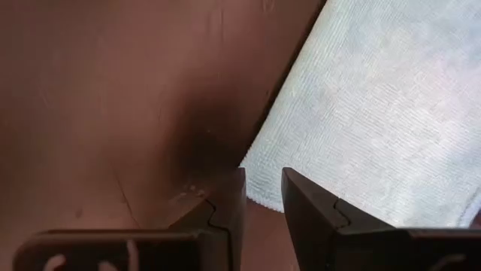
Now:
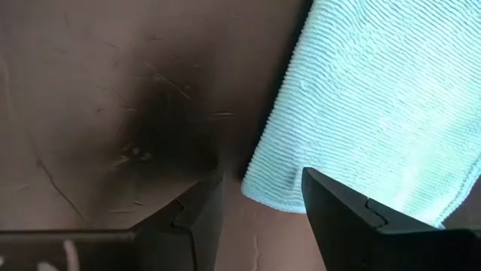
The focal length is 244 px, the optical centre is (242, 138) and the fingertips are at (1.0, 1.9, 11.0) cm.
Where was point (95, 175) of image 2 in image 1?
[161, 206]
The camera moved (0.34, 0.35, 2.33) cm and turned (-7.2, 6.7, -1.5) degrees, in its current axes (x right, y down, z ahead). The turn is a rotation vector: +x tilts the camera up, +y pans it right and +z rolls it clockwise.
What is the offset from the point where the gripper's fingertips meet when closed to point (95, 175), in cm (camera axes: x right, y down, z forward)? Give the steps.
In image 1: (161, 206)
Lens distortion: small
Without the rotation = (161, 206) rotated by (7.2, -6.7, 1.5) degrees = (129, 174)
Parallax in x = 129 - 95 = 34 px
Pixels from centre = 129 - 242 = -113 px
Depth = (focal length * move right - pixels from centre * move ahead) / parallax = (244 * 0.34 - (-113) * 2.33) / 34 = (82.96 - (-263.29)) / 34 = 346.25 / 34 = 10.2 cm
Right of the camera = (x - centre x) * depth / focal length = (95 - 242) * 10.2 / 244 = -6.1 cm
Down from the camera = (y - centre y) * depth / focal length = (175 - 138) * 10.2 / 244 = 1.5 cm
From the fingertips = (right, down, depth) - fingertips = (-6.1, 1.5, 10.2) - (1.0, 1.9, 11.0) = (-7.1, -0.4, -0.8) cm
Would closing now pinch that exact spot? no
